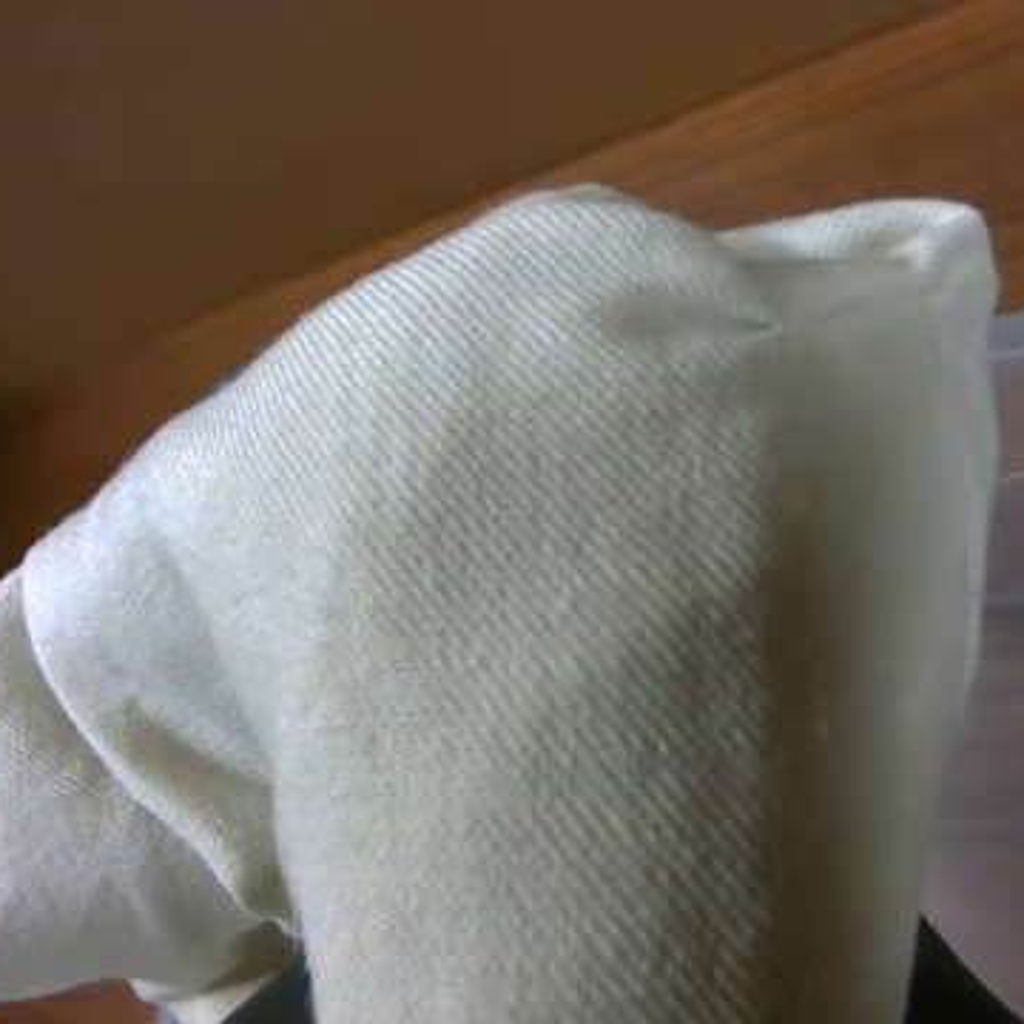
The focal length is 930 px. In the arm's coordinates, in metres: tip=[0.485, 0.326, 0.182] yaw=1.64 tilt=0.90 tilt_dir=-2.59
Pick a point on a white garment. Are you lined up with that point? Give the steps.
White garment: at (459, 684)
Where the gripper would land if lowered straight down: (635, 847)
Offset right in the picture ≈ 0.009 m (as if seen from straight overhead; perspective puts the point's pixel left of the landing spot)
Offset up in the picture ≈ 0.010 m
Picture right, in the arm's axes = (cos(yaw), sin(yaw)) = (cos(1.64), sin(1.64)) = (-0.069, 0.998)
Picture up, in the arm's axes = (-sin(yaw), cos(yaw)) = (-0.998, -0.069)
Move = offset right × picture right + offset up × picture up = 0.009 × (-0.069, 0.998) + 0.010 × (-0.998, -0.069) = (-0.011, 0.008) m
Target = tip + move = (0.485, 0.326) + (-0.011, 0.008) = (0.474, 0.334) m
Distance to move = √((-0.011)² + 0.008²) = 0.014 m
Lined up (within 0.02 m)? 0.014 < 0.02, so yes
